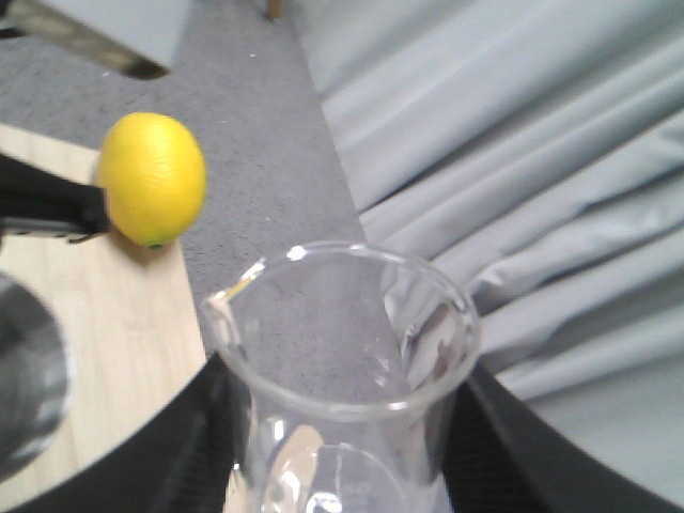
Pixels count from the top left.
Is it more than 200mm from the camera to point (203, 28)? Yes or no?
yes
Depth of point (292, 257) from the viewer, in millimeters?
110mm
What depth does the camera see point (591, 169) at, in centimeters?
53.4cm
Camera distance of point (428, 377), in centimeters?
11.3cm
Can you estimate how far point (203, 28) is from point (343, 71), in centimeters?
23.4cm
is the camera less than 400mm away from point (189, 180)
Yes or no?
yes
